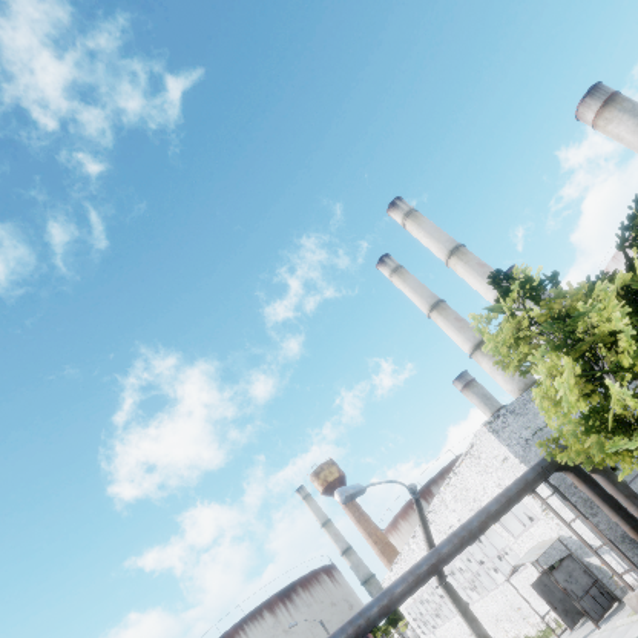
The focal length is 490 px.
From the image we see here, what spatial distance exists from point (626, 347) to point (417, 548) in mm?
21781

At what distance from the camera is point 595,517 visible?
1666cm

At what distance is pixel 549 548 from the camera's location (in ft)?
60.8

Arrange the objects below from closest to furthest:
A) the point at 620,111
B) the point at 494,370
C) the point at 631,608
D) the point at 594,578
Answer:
the point at 631,608 → the point at 594,578 → the point at 494,370 → the point at 620,111

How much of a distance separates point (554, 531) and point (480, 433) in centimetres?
473

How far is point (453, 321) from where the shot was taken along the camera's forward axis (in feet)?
159

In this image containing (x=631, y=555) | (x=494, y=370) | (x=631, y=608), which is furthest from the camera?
(x=494, y=370)

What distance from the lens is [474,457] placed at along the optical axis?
806 inches

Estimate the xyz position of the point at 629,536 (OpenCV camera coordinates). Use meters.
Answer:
(11.27, 7.92, 16.24)

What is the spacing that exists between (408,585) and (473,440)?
862cm

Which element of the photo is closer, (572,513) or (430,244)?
(572,513)

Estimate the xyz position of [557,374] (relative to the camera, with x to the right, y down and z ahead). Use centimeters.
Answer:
(718, 177, 1424)

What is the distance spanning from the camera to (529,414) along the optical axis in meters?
19.6

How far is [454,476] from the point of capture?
2237cm

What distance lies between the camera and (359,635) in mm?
12010

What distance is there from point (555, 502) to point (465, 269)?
2900 cm

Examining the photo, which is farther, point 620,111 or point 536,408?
point 620,111

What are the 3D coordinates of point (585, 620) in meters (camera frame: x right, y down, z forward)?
(10.80, 12.26, 17.77)

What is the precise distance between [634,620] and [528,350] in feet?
30.0

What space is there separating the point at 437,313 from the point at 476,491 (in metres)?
29.6

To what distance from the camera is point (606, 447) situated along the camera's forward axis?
11.8 m

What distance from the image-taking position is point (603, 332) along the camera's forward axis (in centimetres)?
1208

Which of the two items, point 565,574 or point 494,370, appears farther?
point 494,370
